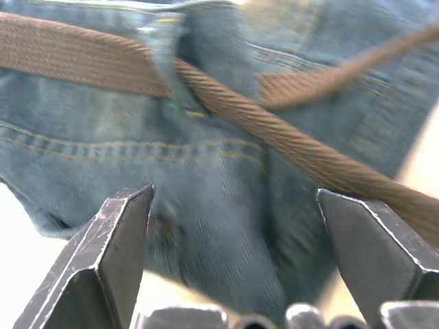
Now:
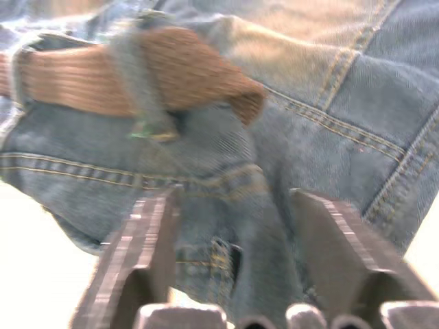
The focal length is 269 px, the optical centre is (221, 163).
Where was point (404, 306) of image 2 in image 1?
on the gripper
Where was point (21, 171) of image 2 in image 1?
out of view
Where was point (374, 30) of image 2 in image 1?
out of view
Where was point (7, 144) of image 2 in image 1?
out of view
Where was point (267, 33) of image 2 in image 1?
out of view
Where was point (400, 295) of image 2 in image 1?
on the gripper
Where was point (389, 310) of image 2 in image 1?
on the gripper
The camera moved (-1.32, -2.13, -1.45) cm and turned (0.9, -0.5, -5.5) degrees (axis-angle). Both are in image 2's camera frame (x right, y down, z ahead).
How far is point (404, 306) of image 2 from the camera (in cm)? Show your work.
In image 1: it moves with the camera, so can't triangulate
Depth ≈ 4.9 cm
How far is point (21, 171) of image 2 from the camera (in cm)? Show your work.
In image 1: out of view, so can't triangulate
Depth ≈ 14.4 cm
